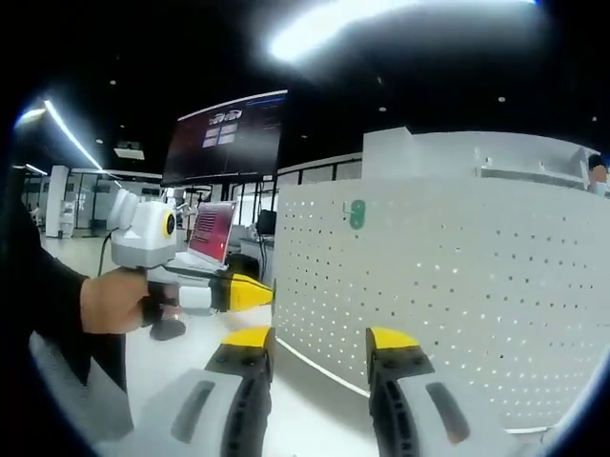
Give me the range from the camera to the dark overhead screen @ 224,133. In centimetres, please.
63.1
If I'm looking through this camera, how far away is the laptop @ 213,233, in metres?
0.725
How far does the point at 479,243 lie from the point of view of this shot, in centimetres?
18.2
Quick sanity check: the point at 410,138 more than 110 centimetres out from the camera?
Yes.
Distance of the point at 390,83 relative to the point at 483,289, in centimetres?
250.2
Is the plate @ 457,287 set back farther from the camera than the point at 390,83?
No.
